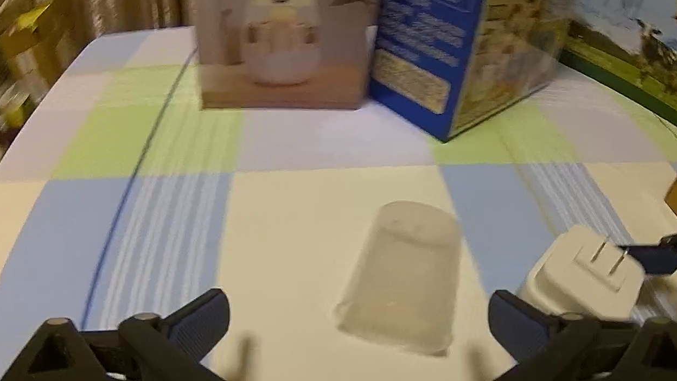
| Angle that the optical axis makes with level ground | 43° |
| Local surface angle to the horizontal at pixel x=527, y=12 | 90° |
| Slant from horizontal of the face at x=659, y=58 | 89° |
